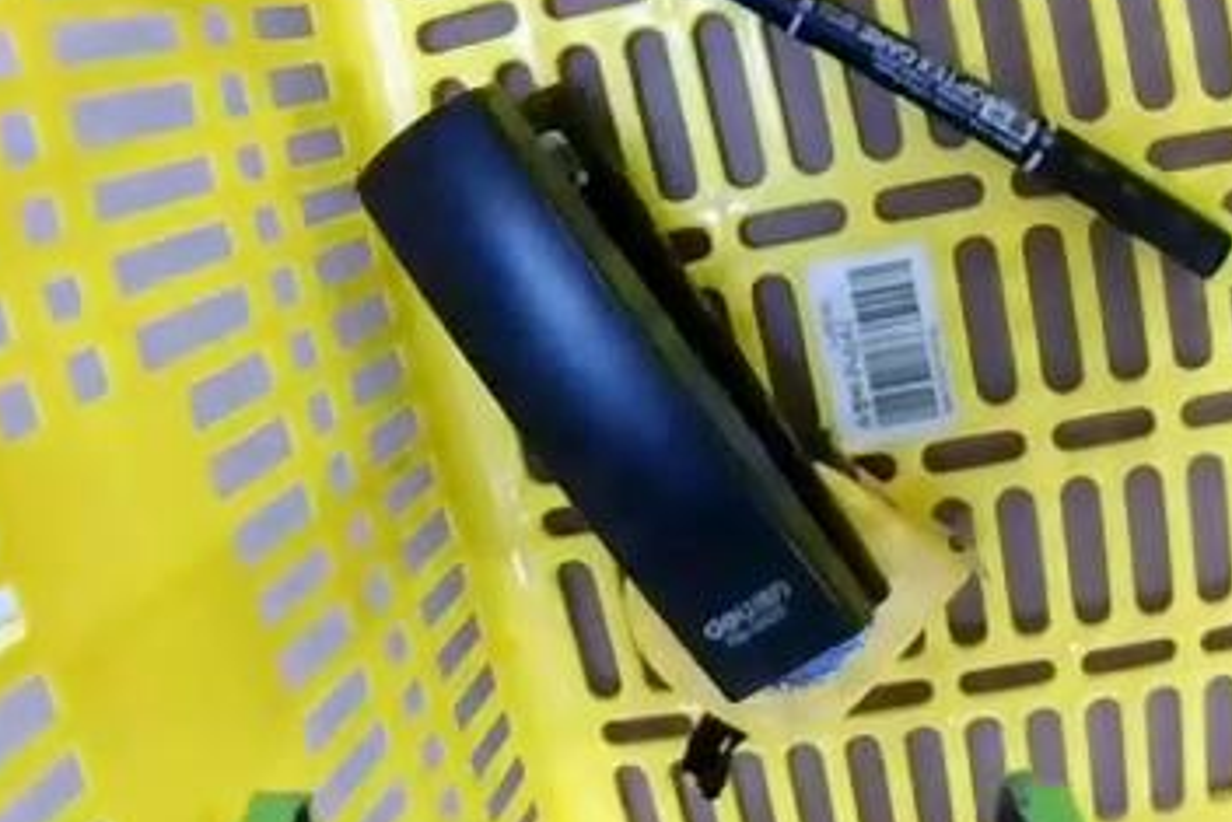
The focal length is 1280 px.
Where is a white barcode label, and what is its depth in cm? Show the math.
Position in the image: (876, 316)
Endpoints: (866, 255), (899, 437)
Apparent span = √((899 - 866)² + (437 - 255)²) = 185 px
Real span ≈ 3.8 cm
Depth = focal length · real span / apparent span = 1280 · 3.8 / 185 = 26.3 cm
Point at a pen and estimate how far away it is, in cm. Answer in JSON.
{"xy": [1118, 194], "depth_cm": 22.5}
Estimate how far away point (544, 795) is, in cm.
29.0
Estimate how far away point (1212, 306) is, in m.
0.24
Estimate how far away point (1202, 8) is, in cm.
22.4
